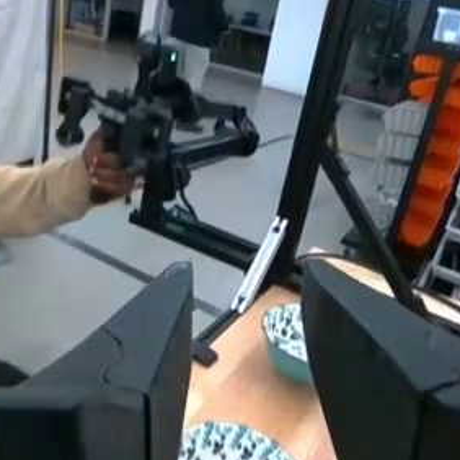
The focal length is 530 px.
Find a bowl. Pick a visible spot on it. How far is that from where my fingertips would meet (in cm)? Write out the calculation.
Where the fingertips would meet: pixel (243, 282), depth ≈ 10.9 cm
Bowl: pixel (281, 320), depth ≈ 64.0 cm
Ahead = object depth - fingertip depth = 64.0 - 10.9 = 53.1 cm
Right of the fingertips ≈ 9.8 cm
Down from the fingertips ≈ 13.7 cm
Straight-line distance = √(ahead² + right² + down²) = √(53.1² + 9.8² + 13.7²) = 55.7 cm
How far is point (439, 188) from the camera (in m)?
2.46
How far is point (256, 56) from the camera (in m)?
5.30
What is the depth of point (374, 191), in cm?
298.8
